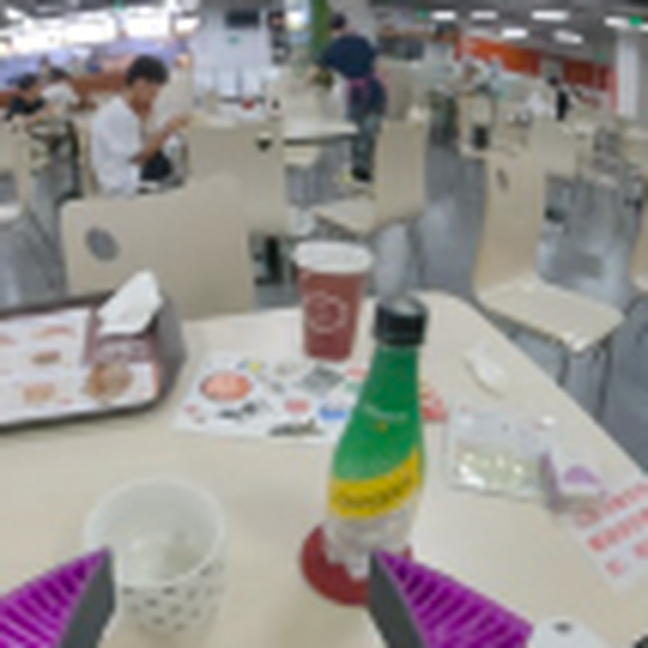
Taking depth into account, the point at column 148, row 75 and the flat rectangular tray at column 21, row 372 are 221.6 cm apart.
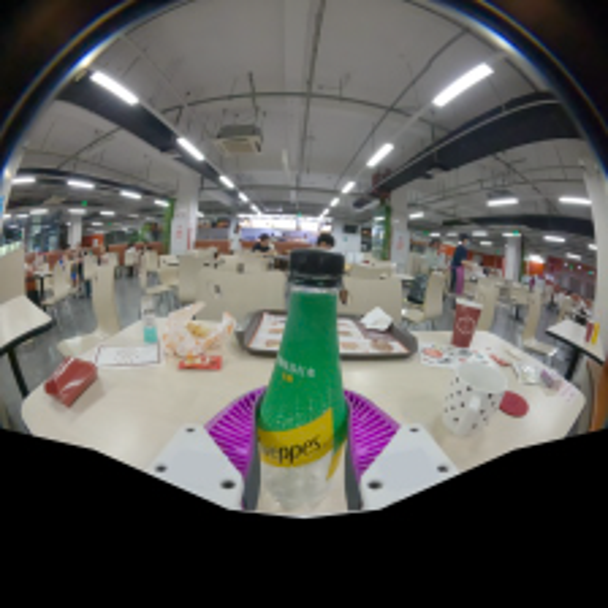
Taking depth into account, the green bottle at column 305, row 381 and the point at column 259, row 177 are 758.1 cm apart.
